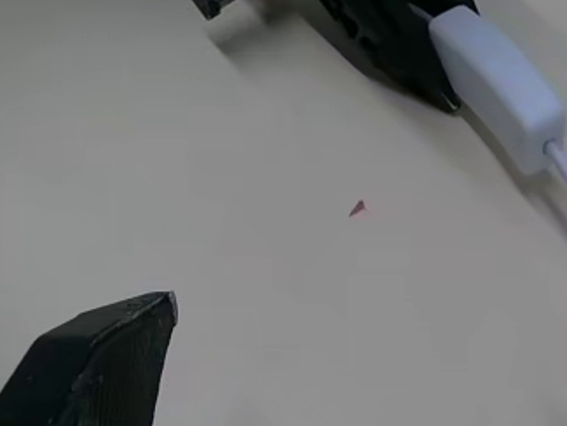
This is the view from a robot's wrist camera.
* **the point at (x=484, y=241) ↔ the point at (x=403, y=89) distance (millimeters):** 67
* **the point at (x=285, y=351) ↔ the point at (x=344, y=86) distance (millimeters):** 106
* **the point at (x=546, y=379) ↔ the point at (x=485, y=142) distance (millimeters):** 85
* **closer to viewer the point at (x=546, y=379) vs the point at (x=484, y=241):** point at (x=546, y=379)
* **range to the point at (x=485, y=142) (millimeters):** 228
